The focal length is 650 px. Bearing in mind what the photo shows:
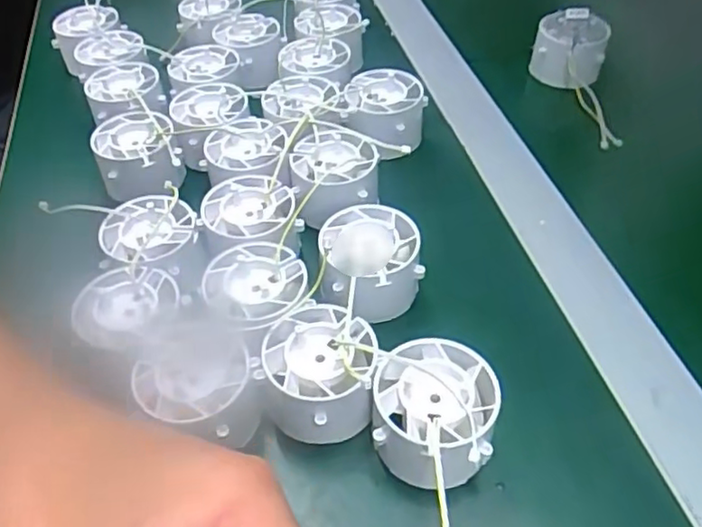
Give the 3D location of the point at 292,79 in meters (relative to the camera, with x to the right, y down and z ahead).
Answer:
(-0.038, -0.119, 0.419)

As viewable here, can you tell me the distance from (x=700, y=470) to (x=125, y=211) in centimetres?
29.0

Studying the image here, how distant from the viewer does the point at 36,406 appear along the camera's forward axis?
193 millimetres

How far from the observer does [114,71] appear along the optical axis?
43.2cm

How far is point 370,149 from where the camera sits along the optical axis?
0.371m

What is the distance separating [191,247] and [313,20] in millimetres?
227

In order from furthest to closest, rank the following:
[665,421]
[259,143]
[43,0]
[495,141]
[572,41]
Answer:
[43,0], [495,141], [572,41], [259,143], [665,421]

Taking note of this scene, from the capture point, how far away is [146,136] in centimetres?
38.3

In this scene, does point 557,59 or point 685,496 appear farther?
point 557,59

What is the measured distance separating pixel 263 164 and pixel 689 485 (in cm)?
24.8

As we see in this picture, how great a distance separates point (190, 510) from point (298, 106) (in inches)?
11.03

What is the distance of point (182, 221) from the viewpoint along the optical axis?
333 mm

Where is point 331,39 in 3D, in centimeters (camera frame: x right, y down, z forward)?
(-1.4, -15.7, 45.4)

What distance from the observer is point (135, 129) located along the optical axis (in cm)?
38.8

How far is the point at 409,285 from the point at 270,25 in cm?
24.9

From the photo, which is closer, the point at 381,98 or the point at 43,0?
the point at 381,98

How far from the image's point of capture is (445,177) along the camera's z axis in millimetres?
411

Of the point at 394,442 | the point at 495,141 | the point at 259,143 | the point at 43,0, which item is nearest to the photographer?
the point at 394,442

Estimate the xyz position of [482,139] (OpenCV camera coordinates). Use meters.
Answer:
(0.107, -0.101, 0.534)

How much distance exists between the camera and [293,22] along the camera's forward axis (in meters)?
0.466

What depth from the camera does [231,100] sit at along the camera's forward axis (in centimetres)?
40.0

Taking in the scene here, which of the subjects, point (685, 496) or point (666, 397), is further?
point (666, 397)

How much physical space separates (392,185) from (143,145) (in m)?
0.155
